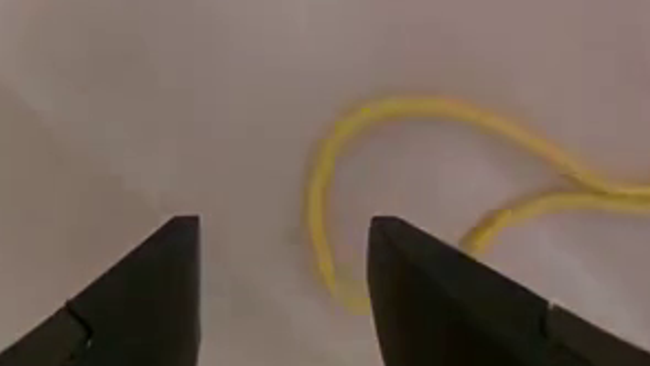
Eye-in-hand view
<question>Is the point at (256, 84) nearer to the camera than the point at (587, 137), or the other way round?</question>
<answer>The point at (256, 84).</answer>
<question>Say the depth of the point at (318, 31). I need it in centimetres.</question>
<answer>13.0 cm.</answer>
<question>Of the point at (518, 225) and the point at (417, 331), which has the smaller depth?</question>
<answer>The point at (417, 331).</answer>
